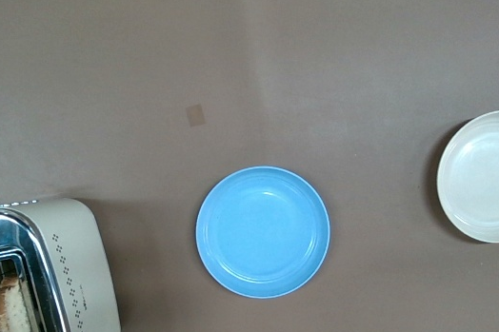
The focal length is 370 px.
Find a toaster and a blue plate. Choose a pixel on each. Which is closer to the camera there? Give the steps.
Toaster: at (44, 243), depth ≈ 39.6 cm
Blue plate: at (264, 230), depth ≈ 56.3 cm
Depths: 39.6 < 56.3
Answer: toaster
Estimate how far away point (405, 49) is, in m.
0.548
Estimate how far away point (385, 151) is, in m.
0.563
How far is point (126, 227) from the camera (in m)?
0.567
